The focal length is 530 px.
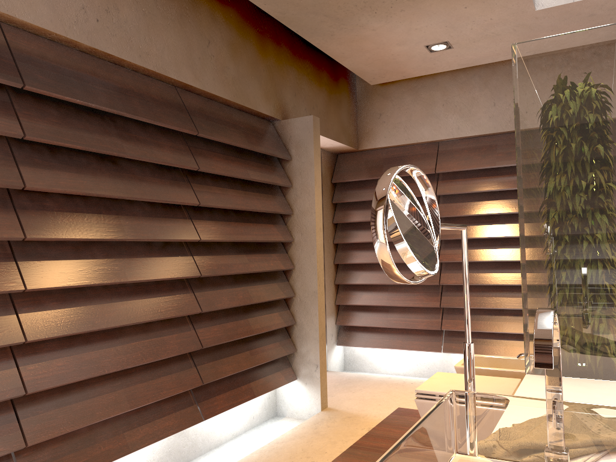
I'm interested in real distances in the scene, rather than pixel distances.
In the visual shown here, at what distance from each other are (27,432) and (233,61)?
7.54 feet

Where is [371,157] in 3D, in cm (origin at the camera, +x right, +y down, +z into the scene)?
(59, -68, 493)

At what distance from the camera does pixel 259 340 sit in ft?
11.1

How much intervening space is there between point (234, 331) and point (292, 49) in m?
2.12

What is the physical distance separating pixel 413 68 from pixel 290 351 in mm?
2396

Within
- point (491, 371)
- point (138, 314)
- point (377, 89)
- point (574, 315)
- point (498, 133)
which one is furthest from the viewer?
point (377, 89)

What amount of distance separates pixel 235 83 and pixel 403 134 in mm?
1945

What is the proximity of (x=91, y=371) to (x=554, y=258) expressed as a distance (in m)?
1.86

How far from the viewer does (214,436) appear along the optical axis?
123 inches

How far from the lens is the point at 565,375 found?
185cm

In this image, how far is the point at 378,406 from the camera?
363 cm

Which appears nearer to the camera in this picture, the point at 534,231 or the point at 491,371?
the point at 534,231

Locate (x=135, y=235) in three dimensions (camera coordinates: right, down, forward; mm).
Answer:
(-789, 21, 2444)

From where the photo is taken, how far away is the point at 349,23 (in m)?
3.36

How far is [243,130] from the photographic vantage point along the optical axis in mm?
3333

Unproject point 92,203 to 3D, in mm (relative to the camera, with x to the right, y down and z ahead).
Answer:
(-946, -120, 2340)

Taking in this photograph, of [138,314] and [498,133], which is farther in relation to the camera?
[498,133]

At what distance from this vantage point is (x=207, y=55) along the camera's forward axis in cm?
307

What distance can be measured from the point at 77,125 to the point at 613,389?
87.7 inches

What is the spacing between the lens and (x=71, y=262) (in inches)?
86.4

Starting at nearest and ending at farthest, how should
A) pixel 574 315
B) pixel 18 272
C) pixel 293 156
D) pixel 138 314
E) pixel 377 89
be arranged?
pixel 574 315 < pixel 18 272 < pixel 138 314 < pixel 293 156 < pixel 377 89

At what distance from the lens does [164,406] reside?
2.64 metres

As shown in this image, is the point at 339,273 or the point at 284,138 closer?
the point at 284,138
